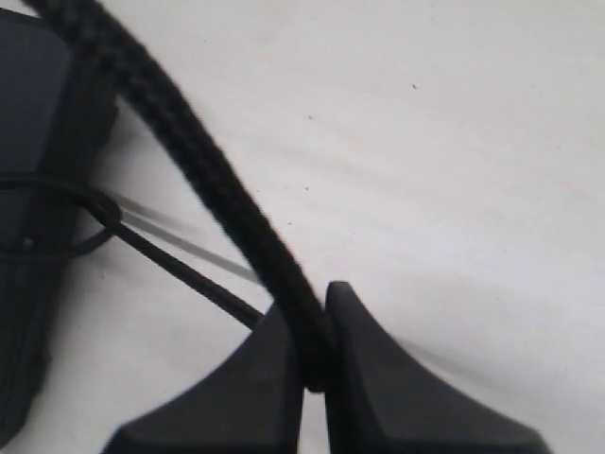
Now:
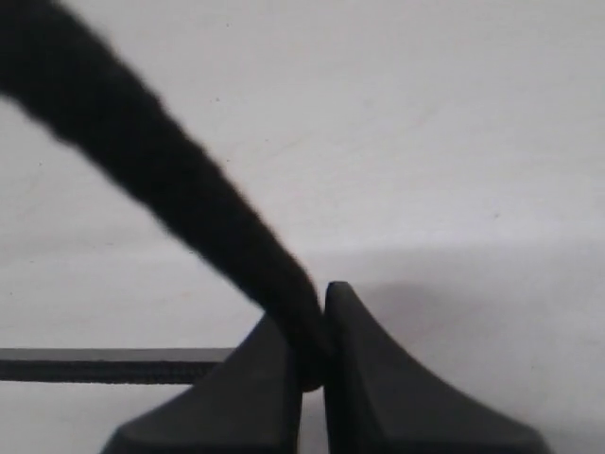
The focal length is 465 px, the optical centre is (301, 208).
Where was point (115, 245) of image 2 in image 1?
[412, 327]
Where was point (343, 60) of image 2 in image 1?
out of view
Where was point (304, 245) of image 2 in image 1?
[553, 396]
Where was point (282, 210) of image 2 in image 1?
[545, 364]
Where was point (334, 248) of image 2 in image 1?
[574, 409]
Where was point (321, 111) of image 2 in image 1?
[602, 310]
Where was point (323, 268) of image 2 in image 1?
[561, 418]
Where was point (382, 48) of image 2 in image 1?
out of view
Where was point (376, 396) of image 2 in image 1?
on the gripper
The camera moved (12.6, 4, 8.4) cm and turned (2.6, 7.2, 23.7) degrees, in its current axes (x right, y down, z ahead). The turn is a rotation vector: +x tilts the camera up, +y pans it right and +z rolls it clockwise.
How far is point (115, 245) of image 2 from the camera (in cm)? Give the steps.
In image 1: (412, 327)
Lens distortion: small
With the camera's turn undone = (412, 327) rotated by (-2.6, -7.2, -23.7) degrees = (396, 303)
Parallax in x = 396 - 115 = 281 px
Pixels from centre = 396 - 301 = 95 px
Depth = (focal length * move right - pixels from centre * move ahead) / parallax = (465 * 12.6 - 95 * 8.4) / 281 = (5859 - 798) / 281 = 5061 / 281 = 18.0 cm
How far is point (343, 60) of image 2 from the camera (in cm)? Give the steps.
In image 1: out of view, so can't triangulate
Depth by eye ~ 17.5 cm
